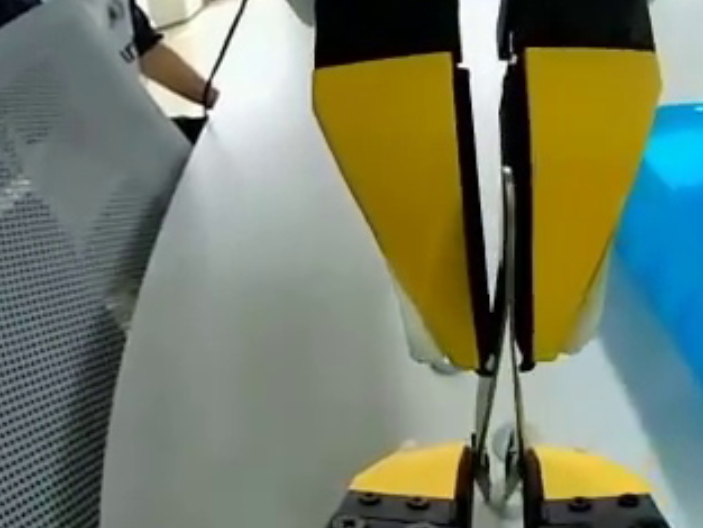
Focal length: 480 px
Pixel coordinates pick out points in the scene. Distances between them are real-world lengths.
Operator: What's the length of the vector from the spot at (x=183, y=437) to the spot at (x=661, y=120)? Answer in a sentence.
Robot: The spot at (x=183, y=437) and the spot at (x=661, y=120) sit about 24.7 centimetres from each other.
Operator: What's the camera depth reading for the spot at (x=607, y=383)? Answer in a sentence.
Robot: From the viewpoint of this photo, the spot at (x=607, y=383) is 14.9 centimetres away.
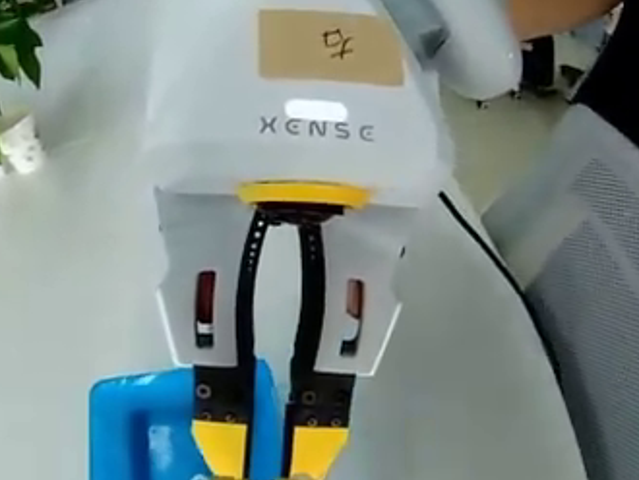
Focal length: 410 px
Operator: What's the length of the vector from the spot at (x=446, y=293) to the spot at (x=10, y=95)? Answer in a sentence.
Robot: The spot at (x=446, y=293) and the spot at (x=10, y=95) sit about 87.7 centimetres from each other.
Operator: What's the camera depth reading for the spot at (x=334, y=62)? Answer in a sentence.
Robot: From the viewpoint of this photo, the spot at (x=334, y=62) is 6.7 centimetres away.
